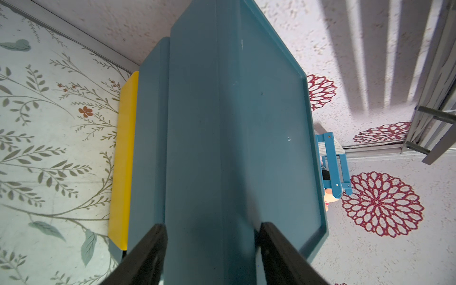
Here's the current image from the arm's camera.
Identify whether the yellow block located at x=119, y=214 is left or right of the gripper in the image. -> Left
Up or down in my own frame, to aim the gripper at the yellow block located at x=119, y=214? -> Down
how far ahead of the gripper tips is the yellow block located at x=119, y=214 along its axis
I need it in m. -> Roughly 0.060 meters
